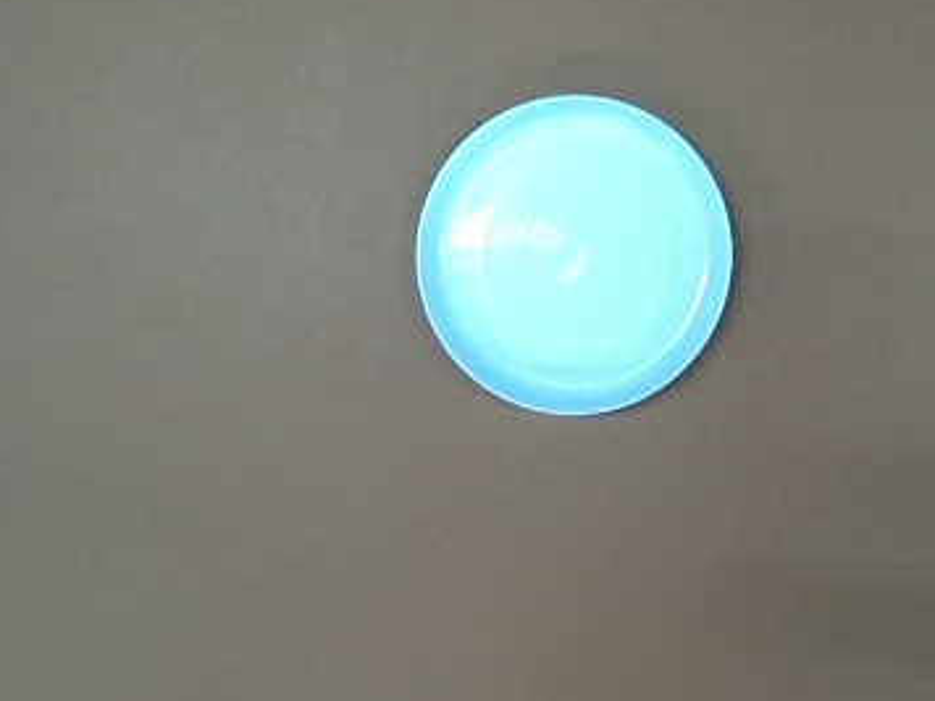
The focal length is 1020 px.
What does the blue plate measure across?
Roughly 0.184 m
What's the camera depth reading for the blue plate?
Roughly 0.609 m
